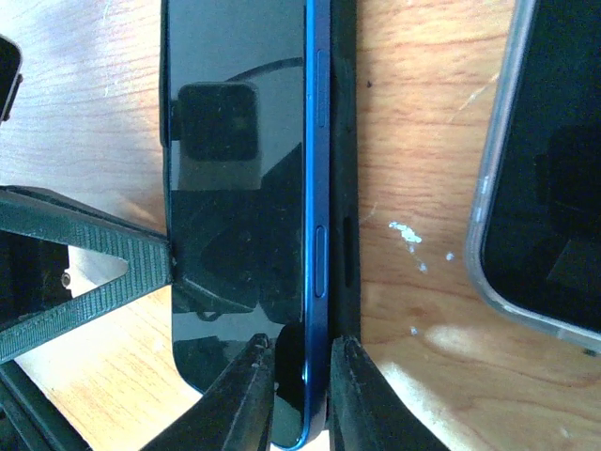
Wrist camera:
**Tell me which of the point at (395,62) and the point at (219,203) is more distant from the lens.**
The point at (219,203)

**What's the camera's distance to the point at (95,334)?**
8.4 inches

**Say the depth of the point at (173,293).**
5.4 inches

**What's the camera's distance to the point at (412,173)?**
3.7 inches

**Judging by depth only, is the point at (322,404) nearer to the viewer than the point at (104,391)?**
Yep

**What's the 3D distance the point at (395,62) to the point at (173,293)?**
4.3 inches

